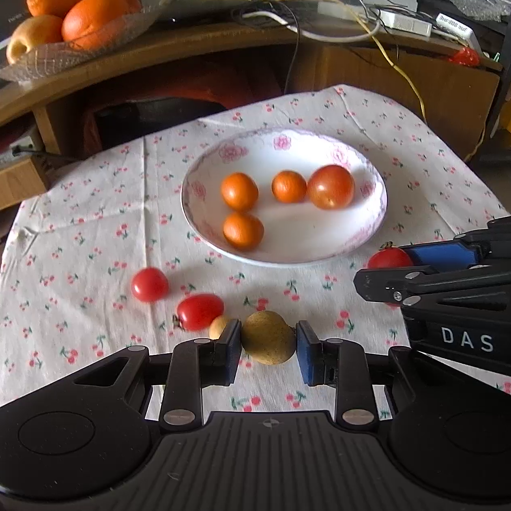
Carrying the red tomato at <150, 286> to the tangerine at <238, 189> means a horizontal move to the right in the frame.
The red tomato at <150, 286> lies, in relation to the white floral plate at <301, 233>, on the left side of it in the image.
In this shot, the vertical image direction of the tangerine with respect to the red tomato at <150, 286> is up.
